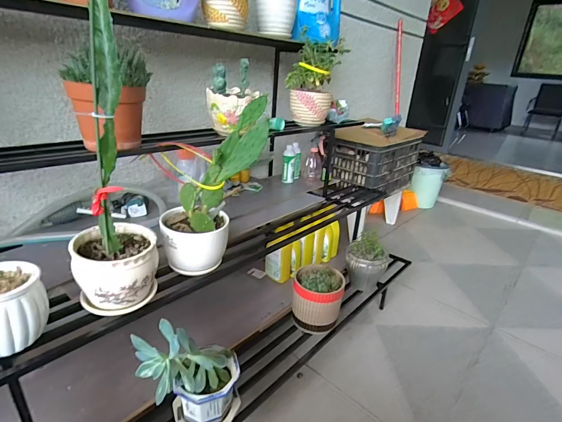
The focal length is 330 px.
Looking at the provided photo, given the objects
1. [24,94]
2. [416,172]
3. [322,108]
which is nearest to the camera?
[24,94]

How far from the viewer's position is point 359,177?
4.619 ft

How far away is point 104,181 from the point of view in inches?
19.60

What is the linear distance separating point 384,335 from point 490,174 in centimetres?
205.5

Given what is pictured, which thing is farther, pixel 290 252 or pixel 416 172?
pixel 416 172

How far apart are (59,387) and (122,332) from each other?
182 millimetres

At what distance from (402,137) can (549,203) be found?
117.5 cm

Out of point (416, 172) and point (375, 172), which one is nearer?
point (375, 172)

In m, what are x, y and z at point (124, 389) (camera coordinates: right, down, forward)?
(-0.345, 0.394, 0.739)

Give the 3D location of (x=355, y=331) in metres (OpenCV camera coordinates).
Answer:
(0.233, 0.377, 1.044)

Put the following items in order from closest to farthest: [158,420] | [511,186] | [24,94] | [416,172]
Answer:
[158,420] < [24,94] < [416,172] < [511,186]

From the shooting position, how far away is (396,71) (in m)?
1.747

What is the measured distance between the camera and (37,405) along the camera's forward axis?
646 millimetres

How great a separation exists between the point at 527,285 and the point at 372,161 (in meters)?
0.757

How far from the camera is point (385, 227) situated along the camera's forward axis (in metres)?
1.744

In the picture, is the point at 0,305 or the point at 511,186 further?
the point at 511,186

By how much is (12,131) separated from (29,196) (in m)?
0.158

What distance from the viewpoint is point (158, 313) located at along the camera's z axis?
0.994 m

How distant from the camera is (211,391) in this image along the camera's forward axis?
0.620m

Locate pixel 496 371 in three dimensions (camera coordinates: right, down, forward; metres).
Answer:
(0.600, 0.449, 0.927)

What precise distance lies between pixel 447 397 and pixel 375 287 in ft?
1.162

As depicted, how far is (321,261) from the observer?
3.901ft

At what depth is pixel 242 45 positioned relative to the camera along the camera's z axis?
1.144m
